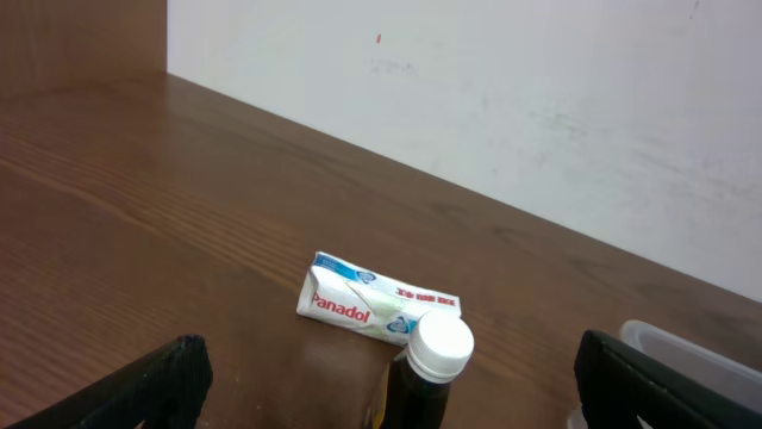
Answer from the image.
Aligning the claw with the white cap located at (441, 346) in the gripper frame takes 2.8 centimeters to the right and 6.3 centimeters down.
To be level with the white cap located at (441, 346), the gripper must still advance 6.6 centimeters.
